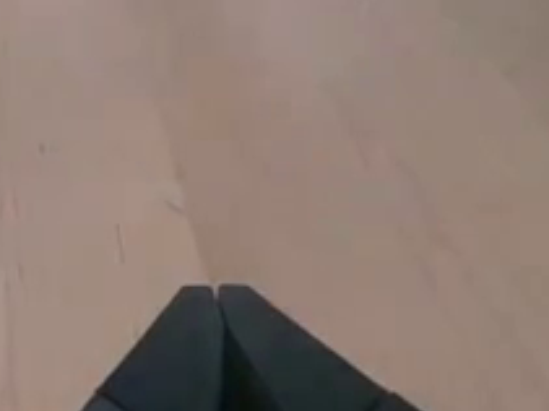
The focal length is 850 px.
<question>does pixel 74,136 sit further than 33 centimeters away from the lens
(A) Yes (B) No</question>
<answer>(B) No</answer>
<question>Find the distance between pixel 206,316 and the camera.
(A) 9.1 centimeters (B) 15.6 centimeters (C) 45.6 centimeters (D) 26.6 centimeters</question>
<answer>(A) 9.1 centimeters</answer>
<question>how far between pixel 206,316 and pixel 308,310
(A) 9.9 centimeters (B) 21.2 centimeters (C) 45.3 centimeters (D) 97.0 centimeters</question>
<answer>(A) 9.9 centimeters</answer>
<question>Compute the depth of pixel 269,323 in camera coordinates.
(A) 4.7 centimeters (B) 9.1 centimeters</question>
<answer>(B) 9.1 centimeters</answer>
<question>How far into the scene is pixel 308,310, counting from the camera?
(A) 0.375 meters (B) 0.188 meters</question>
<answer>(B) 0.188 meters</answer>
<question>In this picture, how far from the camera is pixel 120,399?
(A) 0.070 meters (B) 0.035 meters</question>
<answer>(A) 0.070 meters</answer>
